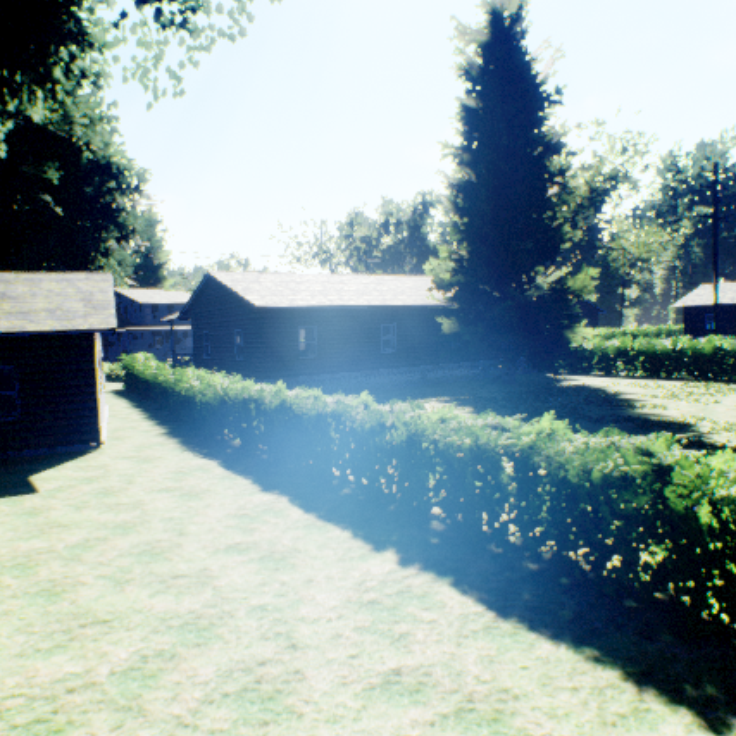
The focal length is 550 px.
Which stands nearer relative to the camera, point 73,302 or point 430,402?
point 73,302

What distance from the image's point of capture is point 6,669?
5344 mm

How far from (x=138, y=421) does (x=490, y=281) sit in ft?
61.8

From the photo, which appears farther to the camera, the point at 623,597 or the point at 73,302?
the point at 73,302

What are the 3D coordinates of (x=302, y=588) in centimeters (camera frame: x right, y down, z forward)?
(-85, 281, 703)

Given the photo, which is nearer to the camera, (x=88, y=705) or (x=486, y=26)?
(x=88, y=705)

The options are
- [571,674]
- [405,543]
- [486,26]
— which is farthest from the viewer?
[486,26]

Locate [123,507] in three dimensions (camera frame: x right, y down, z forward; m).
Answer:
(-4.78, 2.72, 10.47)

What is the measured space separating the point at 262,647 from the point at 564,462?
402 cm

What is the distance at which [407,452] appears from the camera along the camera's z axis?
9.44 m

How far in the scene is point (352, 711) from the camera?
477 centimetres

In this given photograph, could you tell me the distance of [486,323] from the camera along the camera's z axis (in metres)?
30.8

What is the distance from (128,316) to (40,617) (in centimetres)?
7126

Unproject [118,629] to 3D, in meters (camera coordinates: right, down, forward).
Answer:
(-2.82, 2.95, 6.07)

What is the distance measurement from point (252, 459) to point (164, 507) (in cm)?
400

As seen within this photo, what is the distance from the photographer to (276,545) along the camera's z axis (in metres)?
8.46

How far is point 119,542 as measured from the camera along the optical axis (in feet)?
28.5

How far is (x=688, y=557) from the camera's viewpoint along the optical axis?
5.73 meters

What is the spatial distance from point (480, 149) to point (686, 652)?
26046 mm

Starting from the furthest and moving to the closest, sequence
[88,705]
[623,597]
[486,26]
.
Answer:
[486,26] > [623,597] > [88,705]

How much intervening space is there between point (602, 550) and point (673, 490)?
1.01 metres

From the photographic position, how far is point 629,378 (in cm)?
3186

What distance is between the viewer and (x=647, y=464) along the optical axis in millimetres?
6474
